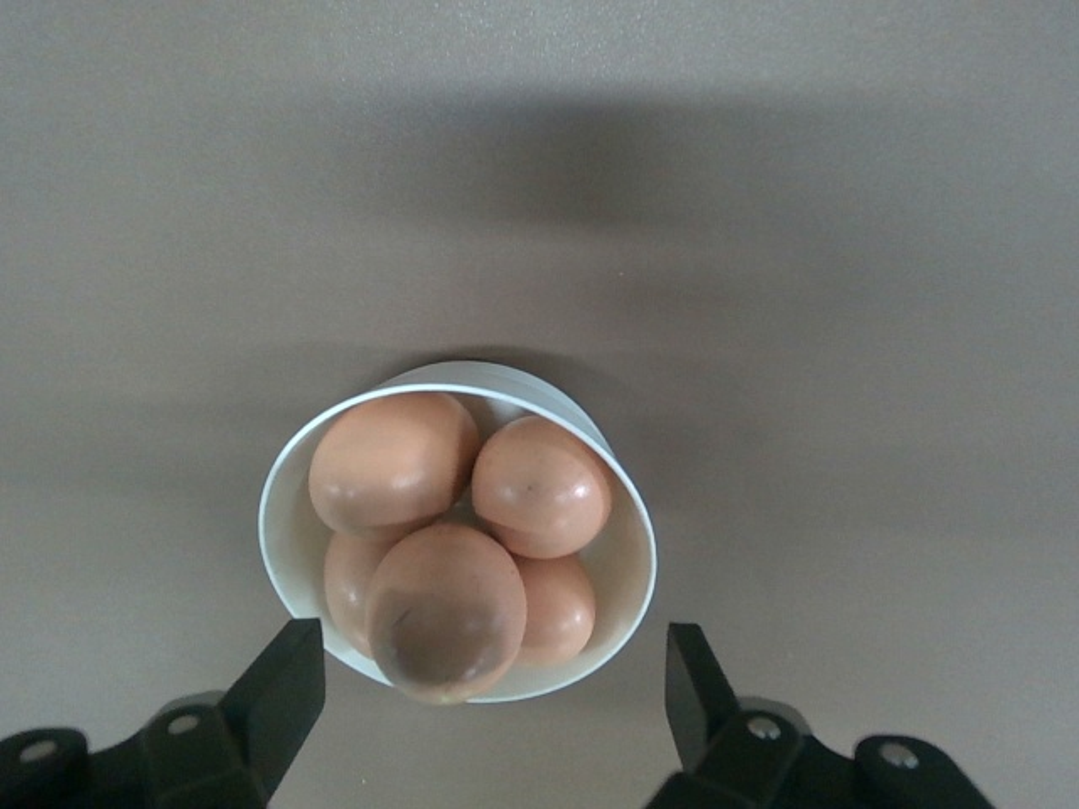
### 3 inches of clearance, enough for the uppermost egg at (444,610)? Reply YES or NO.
YES.

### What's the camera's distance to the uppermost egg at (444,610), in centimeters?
About 16.4 centimeters.

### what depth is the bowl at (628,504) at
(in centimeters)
About 19.3 centimeters.

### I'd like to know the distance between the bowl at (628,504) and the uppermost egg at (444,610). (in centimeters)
About 6.2 centimeters.

